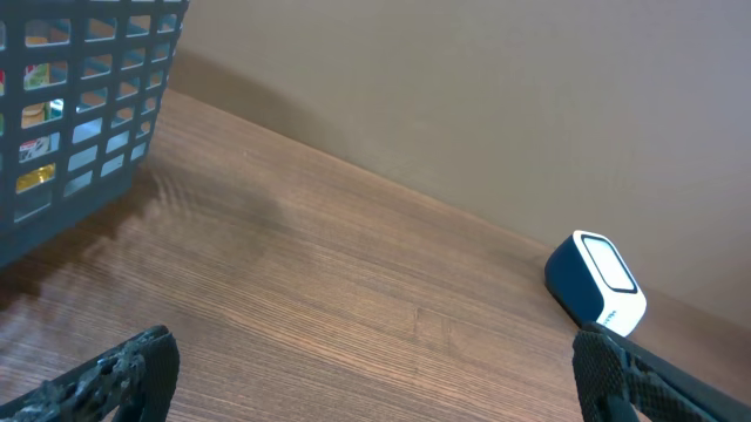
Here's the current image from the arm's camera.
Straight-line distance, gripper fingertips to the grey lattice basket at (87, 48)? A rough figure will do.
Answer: approx. 24 centimetres
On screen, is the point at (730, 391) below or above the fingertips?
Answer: below
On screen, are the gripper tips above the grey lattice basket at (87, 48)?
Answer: no
